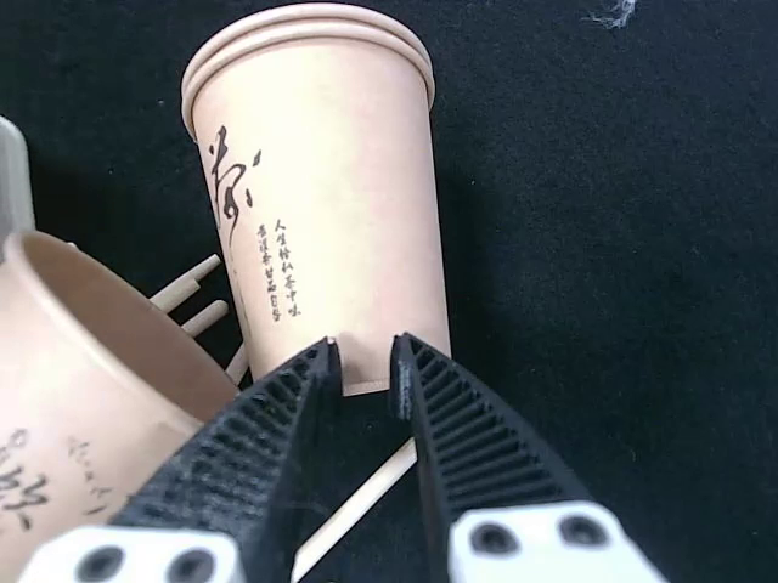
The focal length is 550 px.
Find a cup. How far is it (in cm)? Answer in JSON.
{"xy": [322, 181], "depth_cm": 12.4}
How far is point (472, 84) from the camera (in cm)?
21.8
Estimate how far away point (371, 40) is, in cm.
12.8
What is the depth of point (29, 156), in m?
0.199
